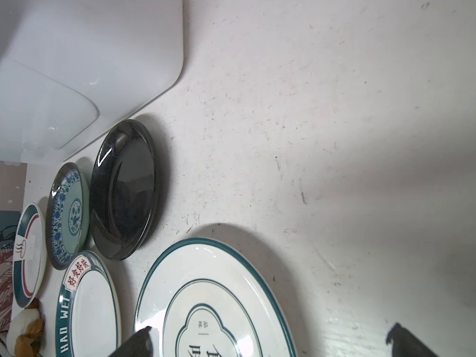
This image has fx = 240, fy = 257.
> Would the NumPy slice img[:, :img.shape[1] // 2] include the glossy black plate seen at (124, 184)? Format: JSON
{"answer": "yes"}
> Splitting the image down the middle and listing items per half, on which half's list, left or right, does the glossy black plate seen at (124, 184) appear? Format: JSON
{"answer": "left"}
